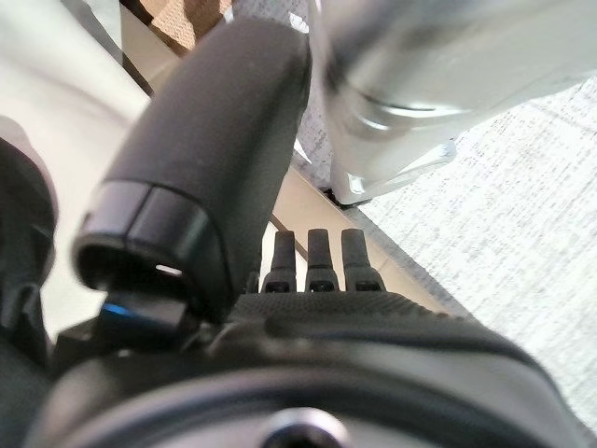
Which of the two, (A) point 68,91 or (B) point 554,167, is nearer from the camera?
(A) point 68,91

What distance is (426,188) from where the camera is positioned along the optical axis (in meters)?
0.612

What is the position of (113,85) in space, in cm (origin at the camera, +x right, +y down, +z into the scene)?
(-22.7, -19.0, 39.3)

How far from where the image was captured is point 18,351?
0.221 m

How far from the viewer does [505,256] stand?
588 mm

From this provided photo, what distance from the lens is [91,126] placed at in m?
0.349

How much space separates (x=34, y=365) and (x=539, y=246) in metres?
0.819

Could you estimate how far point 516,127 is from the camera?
0.574 meters

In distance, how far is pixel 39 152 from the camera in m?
0.307

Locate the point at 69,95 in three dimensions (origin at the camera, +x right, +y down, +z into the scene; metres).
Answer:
(-0.264, -0.161, 0.359)

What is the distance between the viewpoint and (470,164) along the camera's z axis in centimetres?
59.4

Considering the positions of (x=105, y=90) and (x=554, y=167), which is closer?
(x=105, y=90)

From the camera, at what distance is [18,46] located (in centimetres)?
35.3

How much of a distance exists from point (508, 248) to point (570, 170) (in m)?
0.195

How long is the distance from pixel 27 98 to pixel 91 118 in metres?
0.070

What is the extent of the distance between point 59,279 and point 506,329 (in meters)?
0.788

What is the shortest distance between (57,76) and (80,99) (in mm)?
45

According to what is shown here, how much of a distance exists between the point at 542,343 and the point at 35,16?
1056 millimetres

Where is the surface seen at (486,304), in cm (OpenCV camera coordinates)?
(44.8, 17.6, 59.9)

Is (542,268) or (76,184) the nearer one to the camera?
(76,184)

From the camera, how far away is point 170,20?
0.669 m
